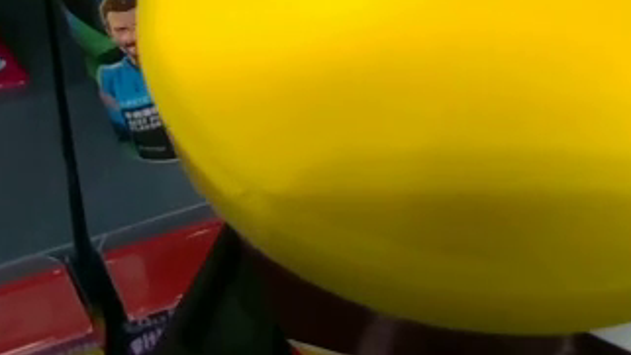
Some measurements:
How much is the distance from the surface at (x=22, y=210) to the surface at (x=40, y=257), in mm? Leave out the unit. 40
Let me know the depth of the surface at (x=32, y=322). I need it in mm. Leave out the unit. 342
Depth ordering question: the surface at (x=22, y=210) in front of the surface at (x=59, y=44) relative to the camera? Yes
Camera distance of the surface at (x=159, y=201), in mm? Leave out the unit. 360
